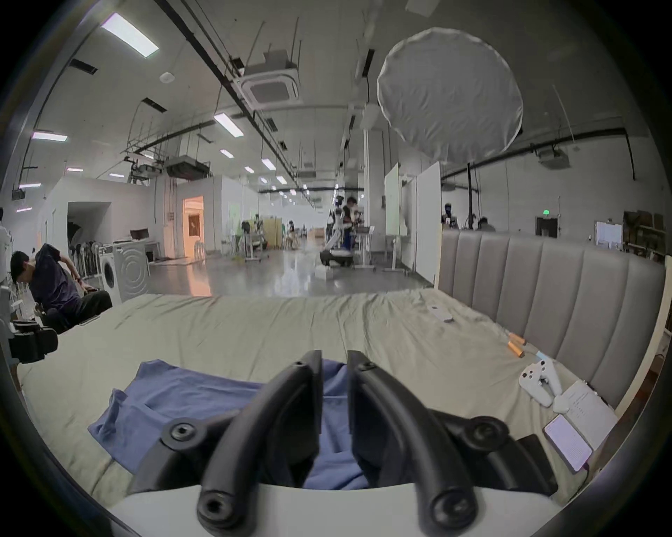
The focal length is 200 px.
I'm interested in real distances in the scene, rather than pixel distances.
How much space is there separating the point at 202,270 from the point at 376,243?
4.73m

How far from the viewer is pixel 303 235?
23.261 feet

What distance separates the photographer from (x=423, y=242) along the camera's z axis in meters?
3.09

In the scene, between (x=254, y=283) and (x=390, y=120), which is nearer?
(x=390, y=120)

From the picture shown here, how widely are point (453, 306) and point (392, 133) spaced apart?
6.61 metres

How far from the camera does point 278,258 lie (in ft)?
18.60

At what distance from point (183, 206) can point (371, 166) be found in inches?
274.53

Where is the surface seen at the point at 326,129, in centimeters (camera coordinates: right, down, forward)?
(-37.3, -500.9, 599.1)

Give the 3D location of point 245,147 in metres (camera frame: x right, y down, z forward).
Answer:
(-3.354, -4.515, 5.976)

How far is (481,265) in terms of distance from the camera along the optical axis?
70.9cm

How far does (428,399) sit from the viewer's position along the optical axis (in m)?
0.34

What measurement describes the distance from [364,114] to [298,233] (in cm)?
468.1

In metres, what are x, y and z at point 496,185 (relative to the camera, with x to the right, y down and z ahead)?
(5.956, -3.110, 5.360)

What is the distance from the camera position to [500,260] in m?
0.60

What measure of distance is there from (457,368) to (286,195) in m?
7.79

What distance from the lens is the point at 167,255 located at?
5.50 m

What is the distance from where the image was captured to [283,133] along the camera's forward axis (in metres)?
6.04

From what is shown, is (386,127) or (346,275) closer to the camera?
(346,275)

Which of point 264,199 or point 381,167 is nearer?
point 381,167

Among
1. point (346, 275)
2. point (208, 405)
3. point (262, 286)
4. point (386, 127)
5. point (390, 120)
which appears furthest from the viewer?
point (386, 127)

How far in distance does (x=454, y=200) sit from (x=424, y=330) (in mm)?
9446

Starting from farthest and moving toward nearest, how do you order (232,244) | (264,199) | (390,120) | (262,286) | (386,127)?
(264,199) → (232,244) → (386,127) → (262,286) → (390,120)

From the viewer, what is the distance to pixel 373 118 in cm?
368.2
